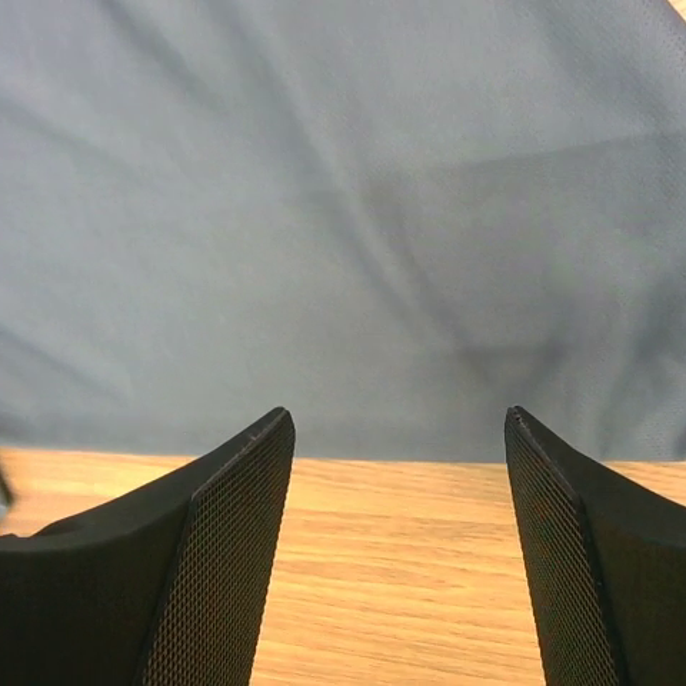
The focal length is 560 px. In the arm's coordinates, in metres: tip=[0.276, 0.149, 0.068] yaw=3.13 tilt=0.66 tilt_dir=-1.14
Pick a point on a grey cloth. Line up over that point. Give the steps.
Grey cloth: pixel (403, 220)
Going straight down, the gripper lands at: (450, 359)
Gap right in the image ≈ -0.017 m
Gap up in the image ≈ 0.049 m
Image right, in the arm's axes = (cos(yaw), sin(yaw)) = (cos(3.13), sin(3.13)) = (-1.000, 0.012)
Image up, in the arm's axes = (-sin(yaw), cos(yaw)) = (-0.012, -1.000)
Move = gap right × image right + gap up × image up = -0.017 × (-1.000, 0.012) + 0.049 × (-0.012, -1.000) = (0.016, -0.049) m
New position = tip + move = (0.276, 0.149) + (0.016, -0.049) = (0.292, 0.100) m
Distance to move = √(0.016² + (-0.049)²) = 0.052 m
Lined up before moving (within 0.02 m)? 0.052 ≥ 0.02, so no
